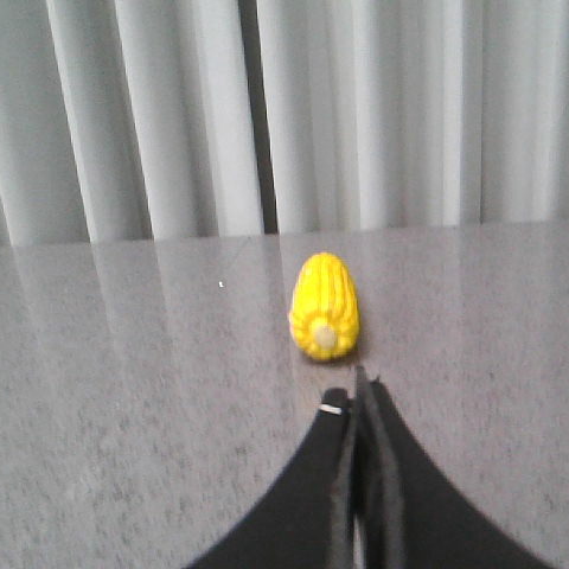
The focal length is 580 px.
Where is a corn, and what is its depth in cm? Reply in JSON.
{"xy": [325, 304], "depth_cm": 40.5}
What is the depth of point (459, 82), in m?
0.717
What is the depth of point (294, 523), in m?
0.070
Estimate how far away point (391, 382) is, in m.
0.383
